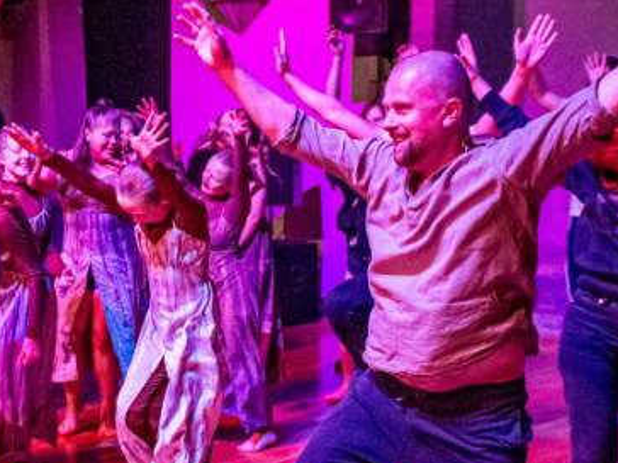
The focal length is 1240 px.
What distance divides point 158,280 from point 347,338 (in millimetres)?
1464

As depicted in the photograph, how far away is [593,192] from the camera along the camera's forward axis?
160 inches

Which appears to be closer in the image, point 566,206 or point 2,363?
point 2,363

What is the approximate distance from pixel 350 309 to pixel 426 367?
260 cm

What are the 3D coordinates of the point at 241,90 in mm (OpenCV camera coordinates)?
(-168, -352, 3108)

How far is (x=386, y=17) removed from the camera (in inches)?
342

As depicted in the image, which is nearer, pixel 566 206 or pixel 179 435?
pixel 179 435

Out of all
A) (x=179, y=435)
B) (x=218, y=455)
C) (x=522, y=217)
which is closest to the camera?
(x=522, y=217)

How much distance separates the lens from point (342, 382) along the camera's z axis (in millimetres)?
7527

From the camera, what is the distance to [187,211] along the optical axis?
4.43m

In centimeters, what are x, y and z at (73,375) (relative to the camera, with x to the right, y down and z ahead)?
(-123, 76, 640)

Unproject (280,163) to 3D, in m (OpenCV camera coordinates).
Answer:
(-0.21, -0.51, 9.40)

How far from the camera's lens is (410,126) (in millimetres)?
3008

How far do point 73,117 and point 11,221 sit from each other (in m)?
6.99

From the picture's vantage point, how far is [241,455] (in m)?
5.94

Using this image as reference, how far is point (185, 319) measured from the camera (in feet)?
14.7

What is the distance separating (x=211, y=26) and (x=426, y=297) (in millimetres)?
871

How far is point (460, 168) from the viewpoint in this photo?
2976mm

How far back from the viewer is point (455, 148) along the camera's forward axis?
3.09 m

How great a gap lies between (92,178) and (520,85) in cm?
168

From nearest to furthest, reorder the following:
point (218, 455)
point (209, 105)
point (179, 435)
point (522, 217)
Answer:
1. point (522, 217)
2. point (179, 435)
3. point (218, 455)
4. point (209, 105)

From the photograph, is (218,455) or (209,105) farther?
(209,105)

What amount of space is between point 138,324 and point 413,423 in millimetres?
3737
